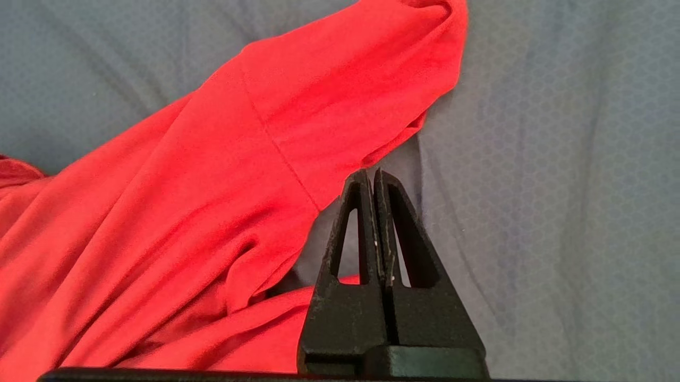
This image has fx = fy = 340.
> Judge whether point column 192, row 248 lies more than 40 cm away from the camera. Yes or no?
no
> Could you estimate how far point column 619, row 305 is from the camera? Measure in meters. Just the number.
0.225
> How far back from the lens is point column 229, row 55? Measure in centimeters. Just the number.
25.6
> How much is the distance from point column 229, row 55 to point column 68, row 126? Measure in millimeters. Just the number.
145
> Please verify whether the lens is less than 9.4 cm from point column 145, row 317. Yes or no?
no
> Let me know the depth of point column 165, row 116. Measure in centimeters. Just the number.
21.6
